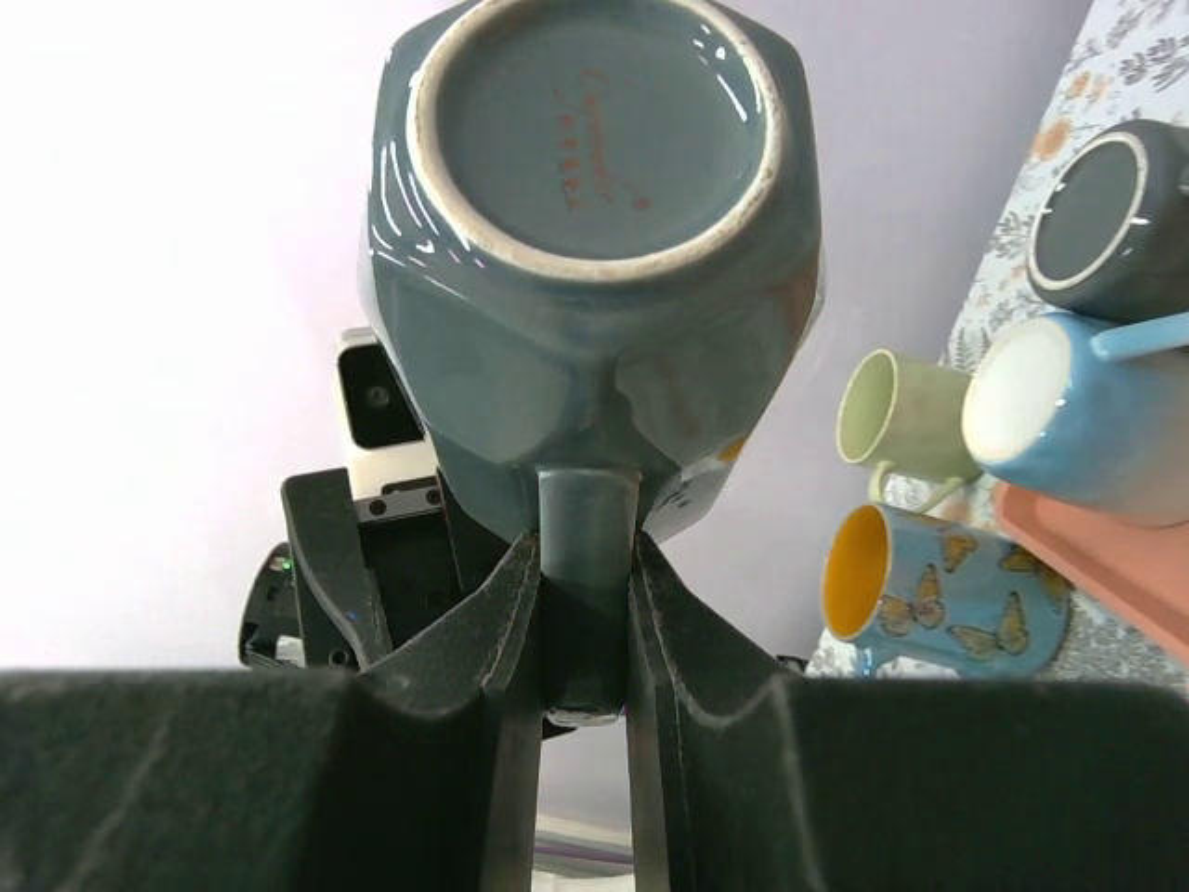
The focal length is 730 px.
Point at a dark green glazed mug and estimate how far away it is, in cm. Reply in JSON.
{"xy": [591, 240], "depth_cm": 8.5}
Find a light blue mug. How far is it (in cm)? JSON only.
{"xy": [1074, 409], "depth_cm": 31.0}
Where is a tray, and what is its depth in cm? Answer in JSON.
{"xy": [1134, 567], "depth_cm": 36.1}
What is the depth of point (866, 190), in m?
0.628
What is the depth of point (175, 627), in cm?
76.9
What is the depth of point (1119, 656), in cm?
37.4
